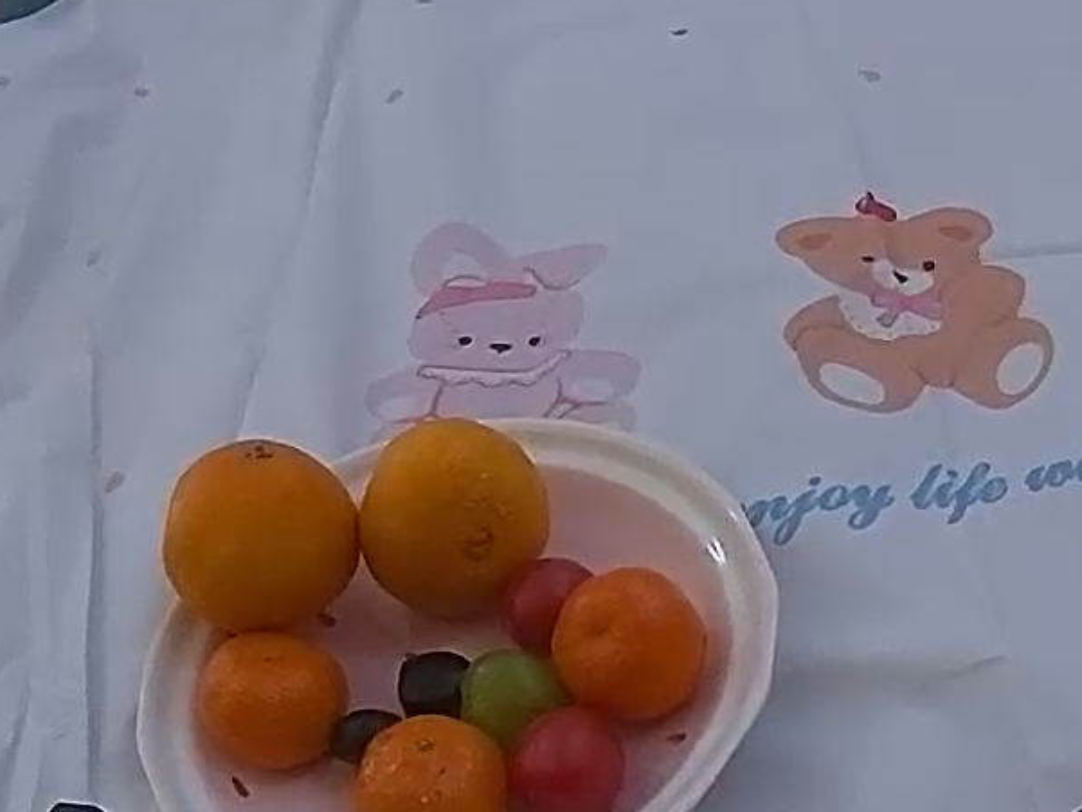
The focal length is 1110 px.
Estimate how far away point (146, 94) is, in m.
0.643
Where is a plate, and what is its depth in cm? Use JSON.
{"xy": [622, 497], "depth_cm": 37.3}
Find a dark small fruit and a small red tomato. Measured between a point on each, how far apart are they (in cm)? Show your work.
Dark small fruit: at (432, 677), depth ~ 32.9 cm
Small red tomato: at (562, 766), depth ~ 28.3 cm
Difference across the image ~ 4.3 cm
Depth difference = 32.9 - 28.3 = 4.6 cm
Total distance = sqrt(difference across the image**2 + depth difference**2) = sqrt(4.3**2 + 4.6**2) = 6.3 cm
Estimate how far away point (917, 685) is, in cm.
30.4
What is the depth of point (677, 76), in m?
0.593
